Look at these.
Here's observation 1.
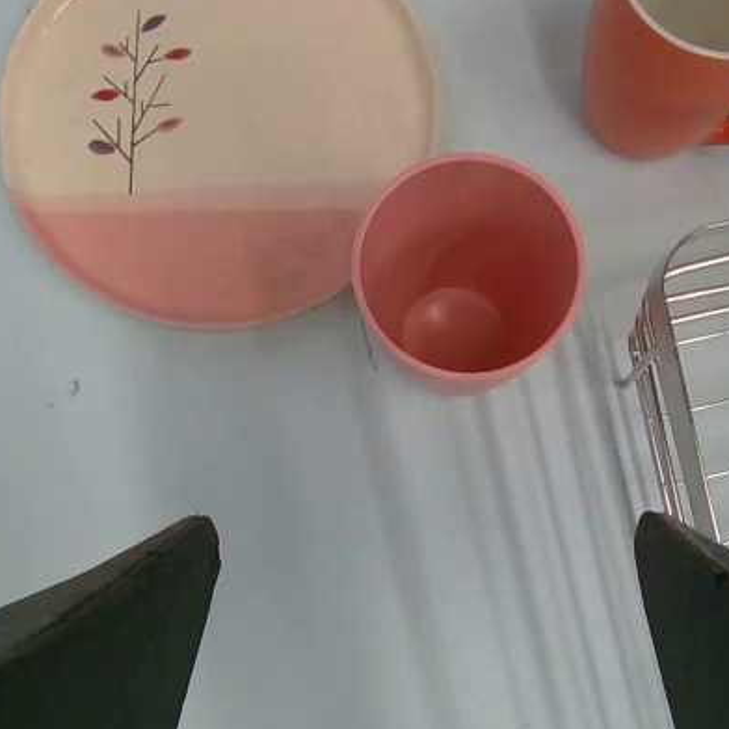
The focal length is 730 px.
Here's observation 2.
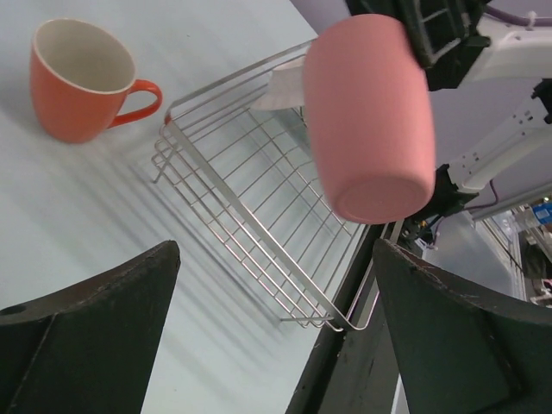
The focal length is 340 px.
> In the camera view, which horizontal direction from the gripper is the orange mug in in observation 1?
right
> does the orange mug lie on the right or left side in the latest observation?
left
